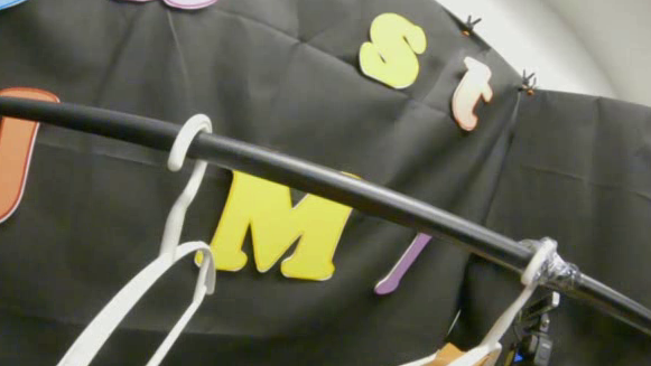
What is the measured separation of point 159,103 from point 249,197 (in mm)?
245

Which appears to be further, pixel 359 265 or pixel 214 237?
pixel 359 265

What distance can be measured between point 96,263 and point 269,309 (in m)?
0.372

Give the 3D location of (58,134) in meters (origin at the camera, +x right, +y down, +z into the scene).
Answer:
(-0.405, -0.112, 0.448)

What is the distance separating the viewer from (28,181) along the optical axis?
0.429 metres

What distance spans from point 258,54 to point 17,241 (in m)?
0.557

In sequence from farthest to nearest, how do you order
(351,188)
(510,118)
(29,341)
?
(510,118) > (29,341) > (351,188)

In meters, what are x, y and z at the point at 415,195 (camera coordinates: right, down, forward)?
(0.231, 0.029, 0.909)

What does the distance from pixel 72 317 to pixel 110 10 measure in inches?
24.57

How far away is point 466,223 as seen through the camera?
0.599 feet

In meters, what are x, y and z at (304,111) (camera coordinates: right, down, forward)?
(-0.037, -0.157, 0.676)

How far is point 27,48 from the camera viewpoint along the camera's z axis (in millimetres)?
390

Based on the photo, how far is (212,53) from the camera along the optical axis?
1.846 ft

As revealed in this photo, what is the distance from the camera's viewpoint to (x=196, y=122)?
0.557ft

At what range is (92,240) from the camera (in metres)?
0.497

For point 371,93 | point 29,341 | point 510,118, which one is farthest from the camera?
point 510,118

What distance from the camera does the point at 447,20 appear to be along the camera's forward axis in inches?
34.11

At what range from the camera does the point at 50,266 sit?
0.460 m

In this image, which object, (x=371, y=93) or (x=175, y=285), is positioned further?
(x=371, y=93)

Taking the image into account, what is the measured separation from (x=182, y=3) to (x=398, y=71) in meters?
0.483

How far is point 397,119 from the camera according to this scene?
0.820 metres

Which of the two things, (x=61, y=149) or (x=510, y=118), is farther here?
(x=510, y=118)

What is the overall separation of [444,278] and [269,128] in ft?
2.270
